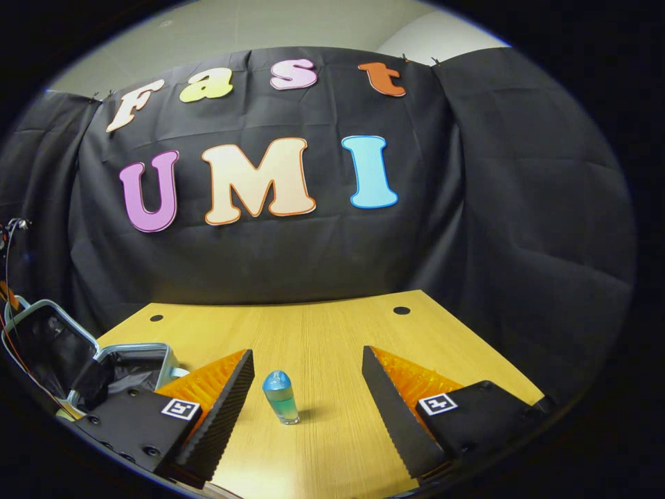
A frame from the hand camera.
The spot at (240, 224) is less than 16in from camera, true?
Nope

Q: distance between the spot at (314, 174) and the spot at (476, 170)?
Around 27.2in

Need the closer of the spot at (314, 174) and the spot at (456, 209) to the camera.
The spot at (314, 174)

Find the depth of the spot at (280, 148).
Around 26.9in

Compute the norm of the vector from the spot at (280, 148) to the spot at (456, 209).
Around 29.9in

